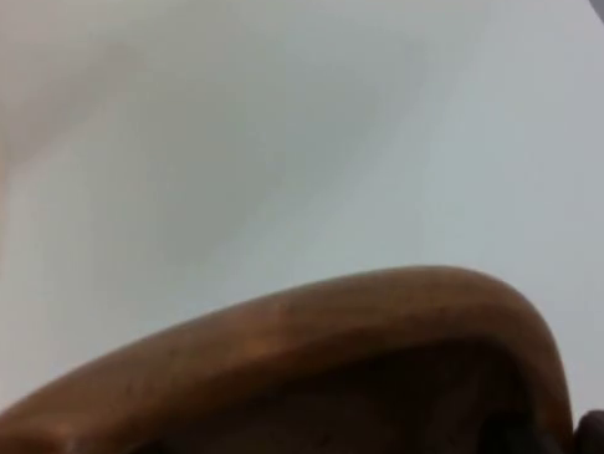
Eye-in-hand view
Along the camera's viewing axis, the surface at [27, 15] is 30.8 cm out.
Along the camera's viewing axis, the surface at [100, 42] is 31.9 cm out.
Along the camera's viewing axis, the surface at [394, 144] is 38.0 cm out.
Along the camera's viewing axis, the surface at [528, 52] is 41.9 cm out.
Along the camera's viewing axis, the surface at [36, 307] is 30.2 cm out.
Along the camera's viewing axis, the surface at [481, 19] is 40.7 cm out.
